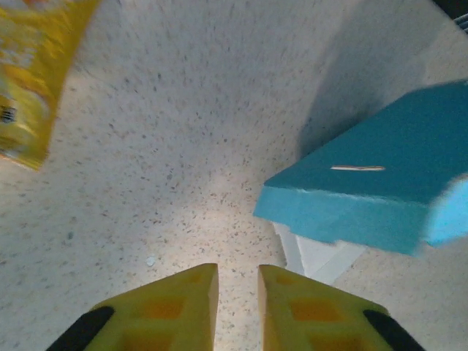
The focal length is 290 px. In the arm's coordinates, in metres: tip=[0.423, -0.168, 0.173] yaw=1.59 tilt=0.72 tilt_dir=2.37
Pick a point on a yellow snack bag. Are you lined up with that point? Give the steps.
Yellow snack bag: at (41, 36)
Going straight down, the gripper lands at: (134, 219)
Error right in the image ≈ -0.063 m
Error up in the image ≈ 0.123 m
Image right, in the arm's axes = (cos(yaw), sin(yaw)) = (cos(1.59), sin(1.59)) = (-0.019, 1.000)
Image up, in the arm's axes = (-sin(yaw), cos(yaw)) = (-1.000, -0.019)
Move = error right × image right + error up × image up = -0.063 × (-0.019, 1.000) + 0.123 × (-1.000, -0.019) = (-0.122, -0.065) m
New position = tip + move = (0.423, -0.168) + (-0.122, -0.065) = (0.301, -0.233) m
Length of the move = √((-0.122)² + (-0.065)²) = 0.138 m
Lined up (within 0.02 m)? 0.138 ≥ 0.02, so no
